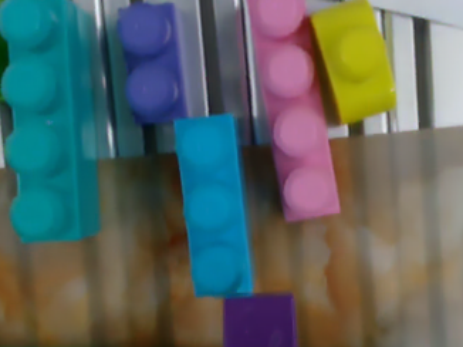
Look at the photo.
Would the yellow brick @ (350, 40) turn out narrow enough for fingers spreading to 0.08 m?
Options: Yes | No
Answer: Yes
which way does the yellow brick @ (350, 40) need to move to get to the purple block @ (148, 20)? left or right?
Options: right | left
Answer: left
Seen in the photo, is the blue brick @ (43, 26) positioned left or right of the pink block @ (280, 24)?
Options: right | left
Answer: left
